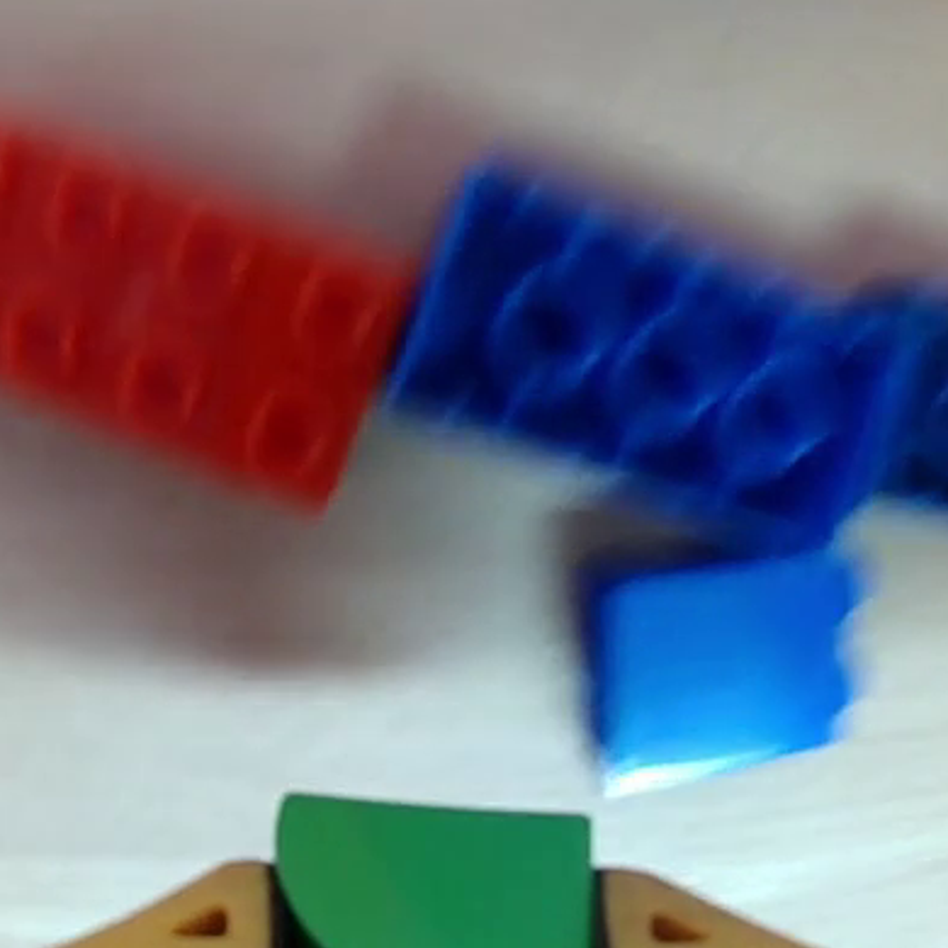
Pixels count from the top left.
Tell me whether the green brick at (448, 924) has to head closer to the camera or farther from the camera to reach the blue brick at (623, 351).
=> Farther.
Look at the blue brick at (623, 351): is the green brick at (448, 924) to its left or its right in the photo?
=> Left.
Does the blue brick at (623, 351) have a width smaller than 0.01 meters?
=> No.
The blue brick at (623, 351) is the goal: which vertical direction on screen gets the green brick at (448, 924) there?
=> Up.
